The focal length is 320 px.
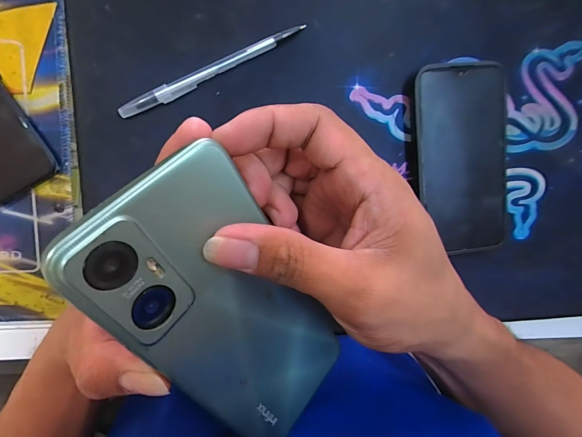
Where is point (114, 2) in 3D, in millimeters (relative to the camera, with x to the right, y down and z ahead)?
(-130, -159, 239)

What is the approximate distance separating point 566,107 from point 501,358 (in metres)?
0.24

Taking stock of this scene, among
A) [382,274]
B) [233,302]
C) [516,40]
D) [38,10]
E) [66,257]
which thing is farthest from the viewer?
[516,40]

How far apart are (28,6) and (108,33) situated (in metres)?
0.05

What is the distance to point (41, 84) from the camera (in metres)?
0.24

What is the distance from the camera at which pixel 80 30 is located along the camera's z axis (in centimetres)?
23.8

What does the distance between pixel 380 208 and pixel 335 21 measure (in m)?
0.19

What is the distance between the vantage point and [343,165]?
0.462ft

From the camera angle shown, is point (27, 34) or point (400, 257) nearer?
point (400, 257)

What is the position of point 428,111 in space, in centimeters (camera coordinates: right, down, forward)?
(11.4, -8.9, 27.0)

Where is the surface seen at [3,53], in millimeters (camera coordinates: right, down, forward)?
(-206, -118, 232)

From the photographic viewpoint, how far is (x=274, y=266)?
0.13m

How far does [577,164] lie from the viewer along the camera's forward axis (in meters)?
0.29

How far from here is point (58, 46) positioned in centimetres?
23.6

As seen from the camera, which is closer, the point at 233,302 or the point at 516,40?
the point at 233,302

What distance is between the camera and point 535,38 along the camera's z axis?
10.86 inches

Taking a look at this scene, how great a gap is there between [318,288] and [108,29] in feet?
0.82

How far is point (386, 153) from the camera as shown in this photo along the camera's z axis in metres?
0.28

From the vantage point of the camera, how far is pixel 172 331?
13.0 cm

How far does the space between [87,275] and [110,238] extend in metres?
0.01

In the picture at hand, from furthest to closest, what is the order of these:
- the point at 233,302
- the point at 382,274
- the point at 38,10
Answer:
1. the point at 38,10
2. the point at 233,302
3. the point at 382,274

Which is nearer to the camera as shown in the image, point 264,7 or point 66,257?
point 66,257

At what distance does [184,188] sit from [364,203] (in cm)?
7.4
